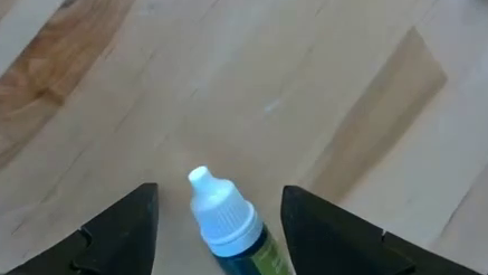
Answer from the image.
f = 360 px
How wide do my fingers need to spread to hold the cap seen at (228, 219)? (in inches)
0.5 in

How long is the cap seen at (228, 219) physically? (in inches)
1.0 in

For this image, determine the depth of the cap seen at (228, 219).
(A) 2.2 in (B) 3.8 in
(B)

